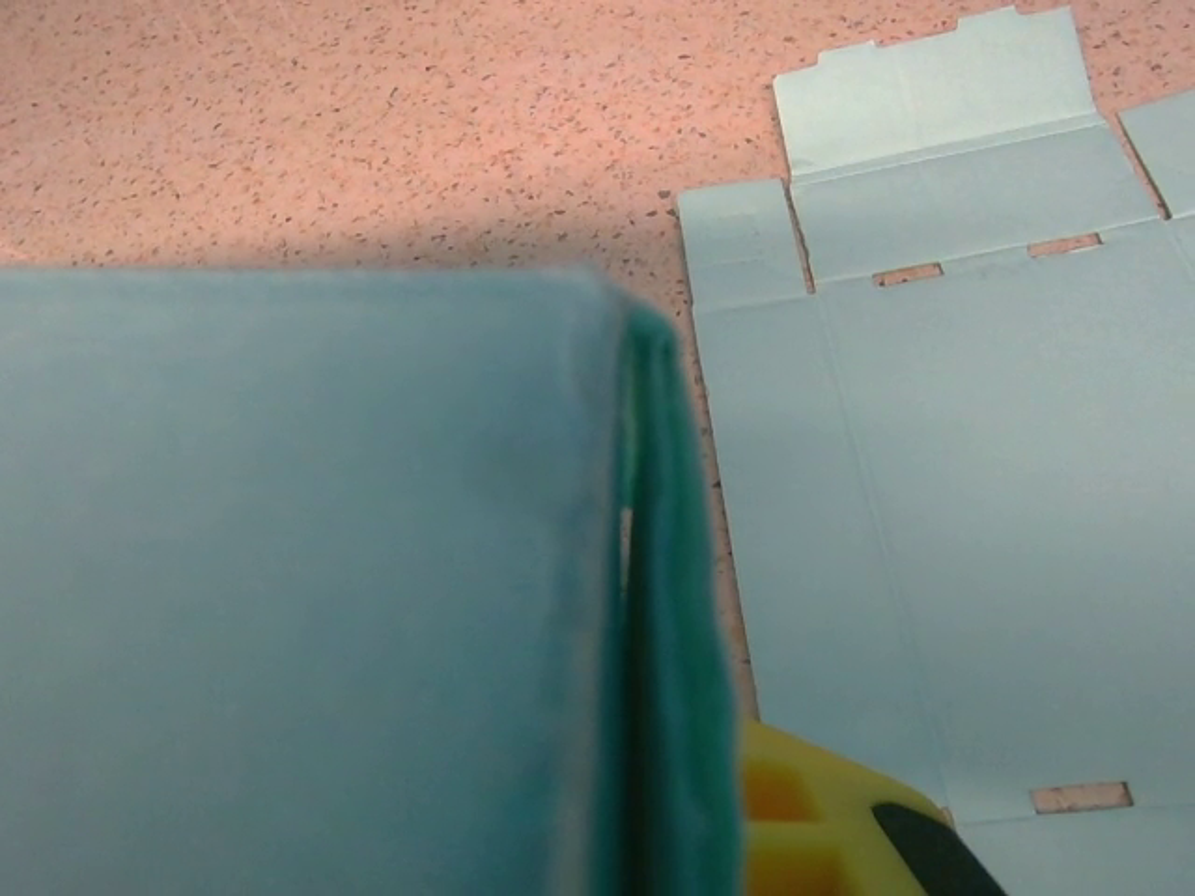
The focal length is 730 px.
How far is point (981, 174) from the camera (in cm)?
23.1
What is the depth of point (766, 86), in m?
0.267
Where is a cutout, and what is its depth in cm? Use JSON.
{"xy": [1080, 798], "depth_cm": 15.9}
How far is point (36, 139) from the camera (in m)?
0.353
